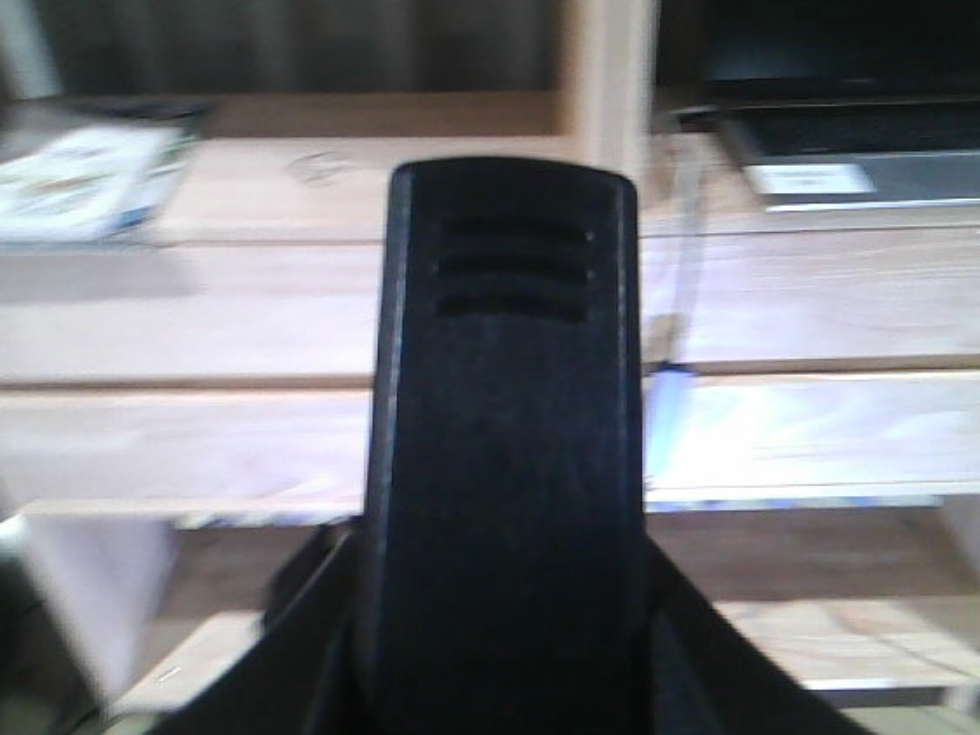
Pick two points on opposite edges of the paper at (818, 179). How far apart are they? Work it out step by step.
True span ≈ 9.8 cm
Opposite edges: (749, 179), (869, 179)
Apparent span = 869 − 749 = 120 px
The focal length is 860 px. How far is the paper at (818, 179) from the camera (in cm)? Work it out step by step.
Depth = focal length × true span ÷ apparent span = 860 × 9.8 ÷ 120 = 70.2 cm
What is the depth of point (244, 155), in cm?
75.2
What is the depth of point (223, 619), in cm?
108.8
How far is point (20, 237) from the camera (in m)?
0.631
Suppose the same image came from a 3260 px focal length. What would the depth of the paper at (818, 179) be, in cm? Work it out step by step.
Depth = focal length × true span ÷ apparent span = 3260 × 9.8 ÷ 120 = 266.2 cm
